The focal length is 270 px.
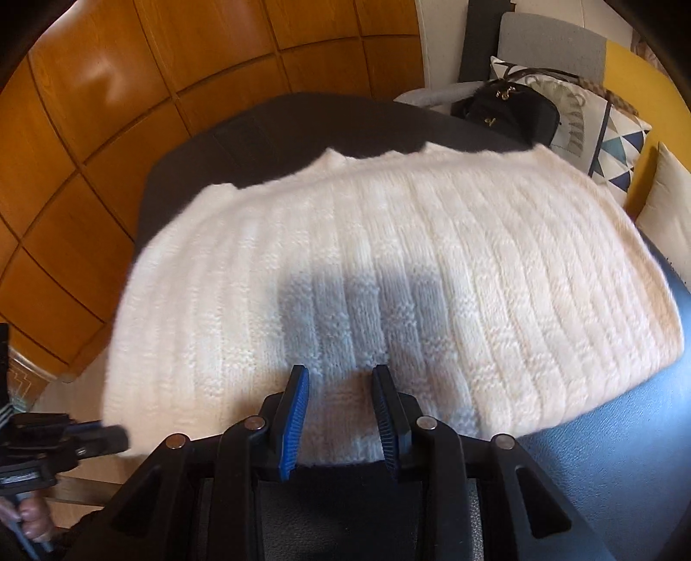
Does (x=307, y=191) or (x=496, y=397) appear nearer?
(x=496, y=397)

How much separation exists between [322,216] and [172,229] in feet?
0.406

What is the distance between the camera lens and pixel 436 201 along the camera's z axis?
0.148 meters

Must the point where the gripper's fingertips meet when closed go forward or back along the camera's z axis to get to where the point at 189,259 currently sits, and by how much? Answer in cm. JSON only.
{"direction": "forward", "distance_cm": 2.9}

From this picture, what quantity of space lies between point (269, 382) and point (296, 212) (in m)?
0.107

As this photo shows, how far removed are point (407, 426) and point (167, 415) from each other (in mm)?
120

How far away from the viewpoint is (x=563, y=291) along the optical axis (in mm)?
112

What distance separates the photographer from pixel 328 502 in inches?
4.10

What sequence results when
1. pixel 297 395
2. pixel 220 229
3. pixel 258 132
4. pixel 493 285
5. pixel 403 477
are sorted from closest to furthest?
pixel 403 477
pixel 297 395
pixel 493 285
pixel 220 229
pixel 258 132

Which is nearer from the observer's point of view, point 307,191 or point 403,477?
point 403,477

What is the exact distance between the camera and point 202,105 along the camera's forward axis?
55.2cm

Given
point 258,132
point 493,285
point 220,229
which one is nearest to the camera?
point 493,285

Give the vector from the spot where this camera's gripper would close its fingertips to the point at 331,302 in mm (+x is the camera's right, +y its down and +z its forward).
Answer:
(-5, -39, 0)

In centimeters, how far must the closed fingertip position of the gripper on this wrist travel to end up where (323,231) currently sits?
8.3

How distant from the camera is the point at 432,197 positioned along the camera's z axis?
150mm

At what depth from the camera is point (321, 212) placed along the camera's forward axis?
0.162 meters

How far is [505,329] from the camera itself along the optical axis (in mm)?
112

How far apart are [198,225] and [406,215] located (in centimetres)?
15.1

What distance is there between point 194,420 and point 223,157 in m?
0.436

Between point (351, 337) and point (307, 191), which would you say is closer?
point (351, 337)

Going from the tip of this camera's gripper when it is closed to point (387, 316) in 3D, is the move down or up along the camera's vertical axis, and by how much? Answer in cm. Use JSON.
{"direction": "up", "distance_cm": 3.2}

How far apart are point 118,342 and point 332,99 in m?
0.636

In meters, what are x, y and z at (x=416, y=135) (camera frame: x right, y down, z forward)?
(0.104, -0.229, 0.297)

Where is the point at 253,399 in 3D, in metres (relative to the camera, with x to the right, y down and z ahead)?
(-0.040, 0.044, 0.117)

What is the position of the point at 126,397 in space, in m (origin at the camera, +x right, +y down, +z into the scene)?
(-0.128, 0.054, 0.117)

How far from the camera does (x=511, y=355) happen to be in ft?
0.350

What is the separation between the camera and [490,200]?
5.63 inches
